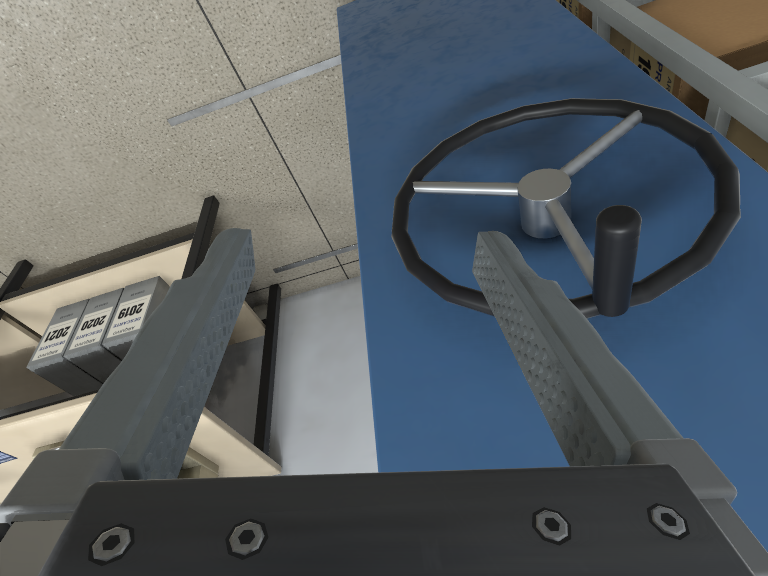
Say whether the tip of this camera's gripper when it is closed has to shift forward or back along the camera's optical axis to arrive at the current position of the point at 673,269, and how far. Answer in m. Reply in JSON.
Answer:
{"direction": "forward", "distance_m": 0.174}

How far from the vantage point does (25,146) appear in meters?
1.432

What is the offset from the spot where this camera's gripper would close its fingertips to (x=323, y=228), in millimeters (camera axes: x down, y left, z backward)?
(-220, 231, -1617)

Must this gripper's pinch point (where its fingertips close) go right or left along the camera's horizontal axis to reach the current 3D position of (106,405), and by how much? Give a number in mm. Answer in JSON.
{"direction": "left", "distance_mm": 45}

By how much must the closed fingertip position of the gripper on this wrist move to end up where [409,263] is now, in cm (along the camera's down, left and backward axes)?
(-1.0, -3.1, -26.4)

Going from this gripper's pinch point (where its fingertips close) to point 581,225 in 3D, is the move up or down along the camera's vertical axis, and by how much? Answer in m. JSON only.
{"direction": "up", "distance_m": 0.051}

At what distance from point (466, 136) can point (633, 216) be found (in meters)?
0.304

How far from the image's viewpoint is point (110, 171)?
152.1 centimetres

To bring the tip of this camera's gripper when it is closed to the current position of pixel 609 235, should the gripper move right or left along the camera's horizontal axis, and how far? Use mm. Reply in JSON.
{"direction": "right", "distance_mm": 147}

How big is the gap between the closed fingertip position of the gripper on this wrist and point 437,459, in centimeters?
24.5

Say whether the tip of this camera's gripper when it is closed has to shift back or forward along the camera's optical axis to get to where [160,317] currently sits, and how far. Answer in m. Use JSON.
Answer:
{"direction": "back", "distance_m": 0.058}

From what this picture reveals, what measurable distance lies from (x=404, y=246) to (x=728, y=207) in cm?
26.9

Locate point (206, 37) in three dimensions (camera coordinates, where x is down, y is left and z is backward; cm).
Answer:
(-69.5, 49.2, -126.1)

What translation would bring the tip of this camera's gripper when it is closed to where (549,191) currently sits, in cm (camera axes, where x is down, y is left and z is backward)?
(-7.9, -16.5, -26.9)

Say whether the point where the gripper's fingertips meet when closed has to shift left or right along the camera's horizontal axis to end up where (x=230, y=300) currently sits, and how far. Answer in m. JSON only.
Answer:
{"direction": "left", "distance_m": 0.037}

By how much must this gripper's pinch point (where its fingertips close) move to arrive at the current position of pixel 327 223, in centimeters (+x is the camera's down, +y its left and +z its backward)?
(-23.7, 21.3, -160.1)

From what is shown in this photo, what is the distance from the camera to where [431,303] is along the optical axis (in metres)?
0.460

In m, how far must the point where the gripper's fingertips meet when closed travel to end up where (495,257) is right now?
0.047

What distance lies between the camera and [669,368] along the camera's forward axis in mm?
348

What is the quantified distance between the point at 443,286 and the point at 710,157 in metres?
0.265
